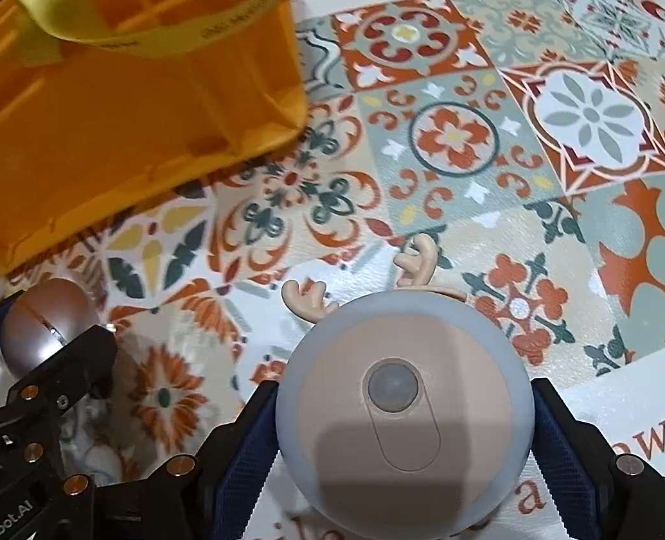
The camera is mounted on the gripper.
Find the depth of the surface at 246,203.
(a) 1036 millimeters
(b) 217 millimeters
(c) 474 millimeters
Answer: b
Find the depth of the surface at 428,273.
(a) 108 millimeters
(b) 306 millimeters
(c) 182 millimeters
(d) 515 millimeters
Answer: c
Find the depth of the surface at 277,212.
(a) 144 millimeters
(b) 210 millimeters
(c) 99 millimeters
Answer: b
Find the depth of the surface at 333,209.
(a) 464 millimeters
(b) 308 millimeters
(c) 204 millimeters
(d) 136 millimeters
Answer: c
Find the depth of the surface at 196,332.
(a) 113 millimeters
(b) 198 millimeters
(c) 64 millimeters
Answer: b
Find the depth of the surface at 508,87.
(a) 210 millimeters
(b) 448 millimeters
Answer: a
